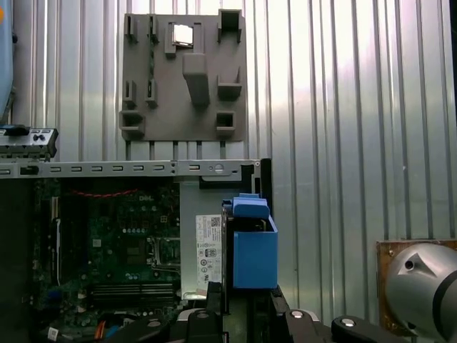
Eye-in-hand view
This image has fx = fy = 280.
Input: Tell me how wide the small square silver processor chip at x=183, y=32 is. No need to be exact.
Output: 32 mm
